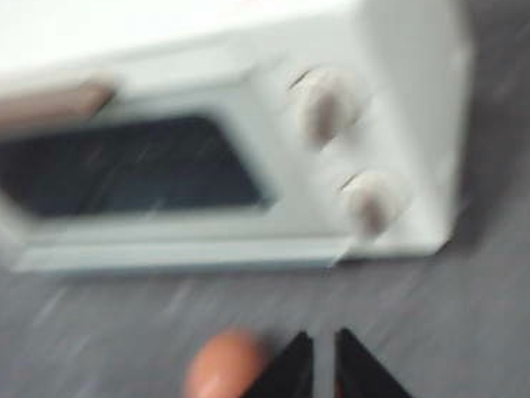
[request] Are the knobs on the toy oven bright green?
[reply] No, they are whitish and light brown.
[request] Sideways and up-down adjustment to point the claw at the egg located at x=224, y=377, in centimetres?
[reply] Left by 5.6 centimetres, down by 16.4 centimetres.
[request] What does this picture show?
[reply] A blurry close view of a white toy-like oven with a dark window and two knobs on a grey surface, with a rounded orange item and dark gripper tips at the bottom.
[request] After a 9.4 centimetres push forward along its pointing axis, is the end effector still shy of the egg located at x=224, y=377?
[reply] Yes.
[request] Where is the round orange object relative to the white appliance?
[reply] The round orange object is on the grey surface in front of the white appliance.
